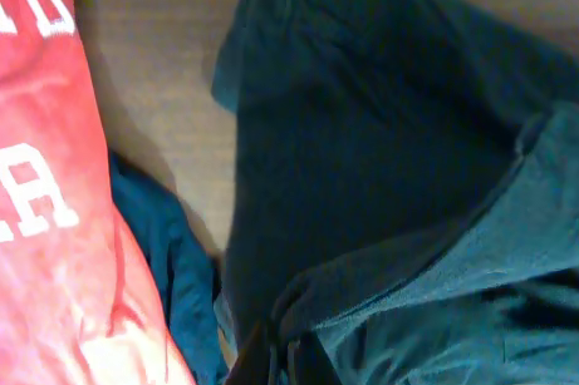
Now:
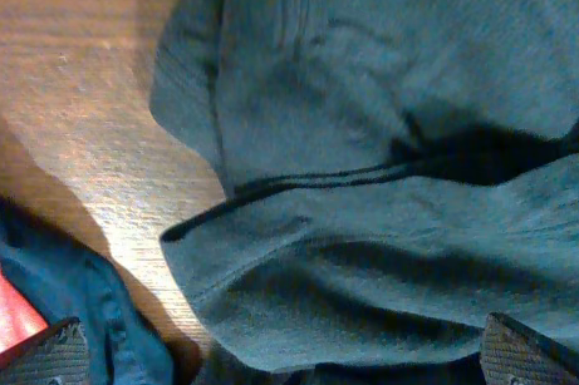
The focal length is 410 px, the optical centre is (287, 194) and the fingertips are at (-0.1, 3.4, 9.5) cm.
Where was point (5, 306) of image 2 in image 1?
[112, 218]
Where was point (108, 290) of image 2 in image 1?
[174, 215]
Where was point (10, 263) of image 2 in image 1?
[117, 190]
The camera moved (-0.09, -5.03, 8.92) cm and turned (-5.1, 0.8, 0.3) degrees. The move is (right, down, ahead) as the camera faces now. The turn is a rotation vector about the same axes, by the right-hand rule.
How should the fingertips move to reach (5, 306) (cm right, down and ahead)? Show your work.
Same point in image 1: (112, 218)
Lens distortion: small
With the camera's turn undone = (112, 218) rotated by (5.1, -0.8, -0.3) degrees = (105, 182)
Shift in y = 182 - 306 = -124 px
Pixels from centre = 182 - 194 = -12 px
Depth = (focal length * move down - pixels from centre * move ahead) / shift = (410 * (-5.03) - (-12) * 8.92) / (-124) = (-2062.3 - (-107.04)) / (-124) = -1955.26 / (-124) = 15.8 cm
Right of the camera ≈ -11.1 cm
Down from the camera ≈ 4.4 cm
Offset = (right, down, depth) - fingertips = (-11.1, 4.4, 15.8) - (-0.1, 3.4, 9.5) = (-11.0, 1.0, 6.3) cm
Is that point where the fingertips would close? no
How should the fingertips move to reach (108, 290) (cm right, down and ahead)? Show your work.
Same point in image 1: (174, 215)
Lens distortion: small
With the camera's turn undone = (174, 215) rotated by (5.1, -0.8, -0.3) degrees = (168, 179)
Shift in y = 179 - 290 = -111 px
Pixels from centre = 179 - 194 = -15 px
Depth = (focal length * move down - pixels from centre * move ahead) / shift = (410 * (-5.03) - (-15) * 8.92) / (-111) = (-2062.3 - (-133.8)) / (-111) = -1928.5 / (-111) = 17.4 cm
Right of the camera = (x - centre x) * depth / focal length = (108 - 287) * 17.4 / 410 = -7.6 cm
Down from the camera = (y - centre y) * depth / focal length = (290 - 194) * 17.4 / 410 = 4.1 cm
Offset = (right, down, depth) - fingertips = (-7.6, 4.1, 17.4) - (-0.1, 3.4, 9.5) = (-7.5, 0.7, 7.9) cm
Is that point where the fingertips would close? no
